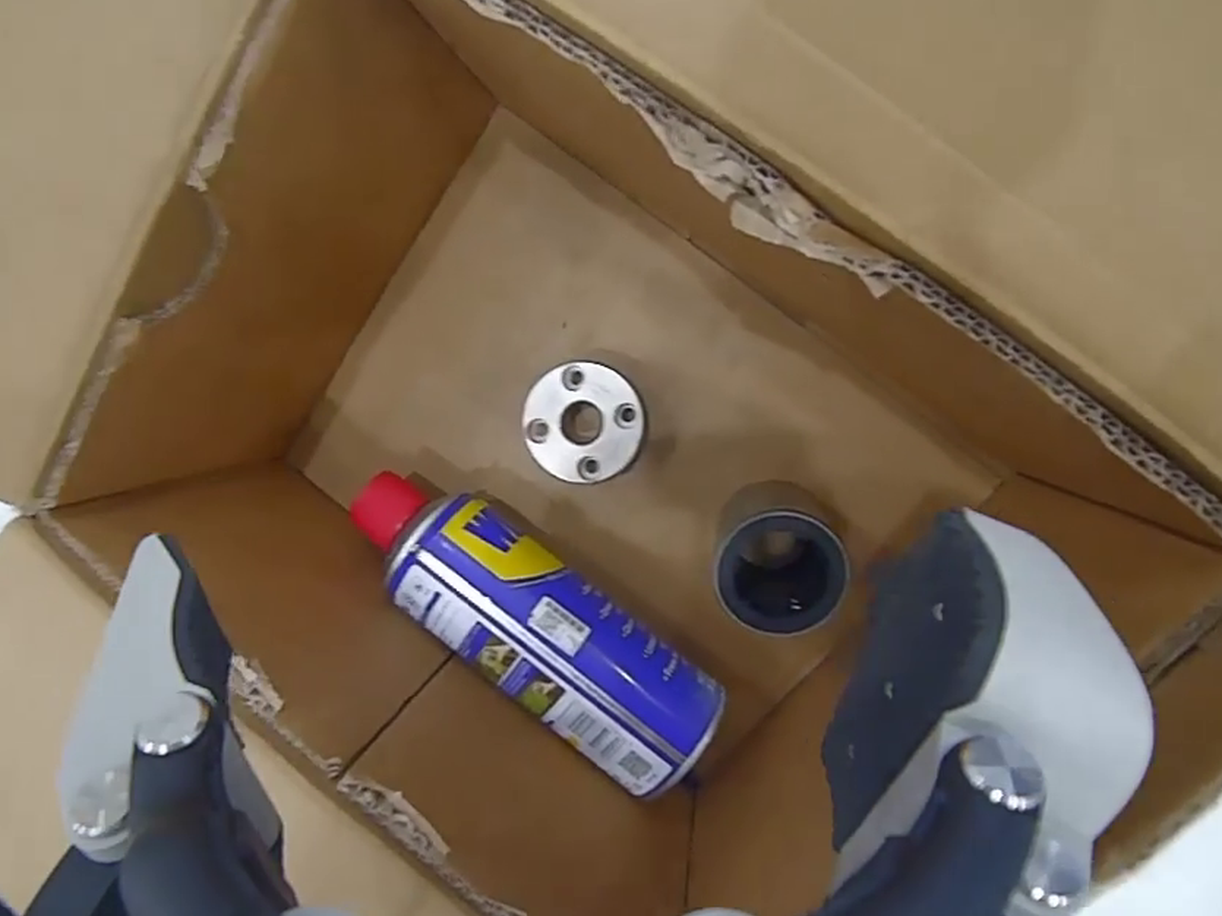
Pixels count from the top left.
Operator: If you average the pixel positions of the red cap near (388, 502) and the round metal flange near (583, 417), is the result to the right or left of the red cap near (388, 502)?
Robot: Right.
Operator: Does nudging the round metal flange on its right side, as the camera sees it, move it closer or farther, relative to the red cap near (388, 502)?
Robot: Closer.
